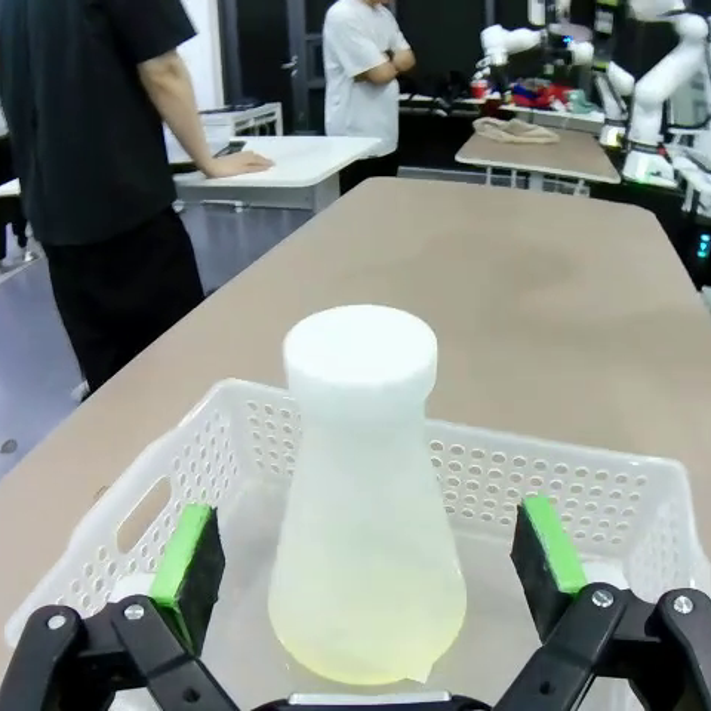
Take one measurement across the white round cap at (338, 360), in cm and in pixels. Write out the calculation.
Physical span ≈ 4.9 cm
Edges: (285, 360), (436, 360)
Span in the image = 436 - 285 = 151 px
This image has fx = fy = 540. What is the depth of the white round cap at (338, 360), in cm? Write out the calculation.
Depth = focal length · physical span / span in the image = 540 · 4.9 / 151 = 17.5 cm
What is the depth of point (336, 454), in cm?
17.7
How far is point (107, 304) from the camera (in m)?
1.15
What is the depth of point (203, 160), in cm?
112.6
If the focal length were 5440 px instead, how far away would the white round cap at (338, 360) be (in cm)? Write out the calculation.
Depth = focal length · physical span / span in the image = 5440 · 4.9 / 151 = 176.5 cm
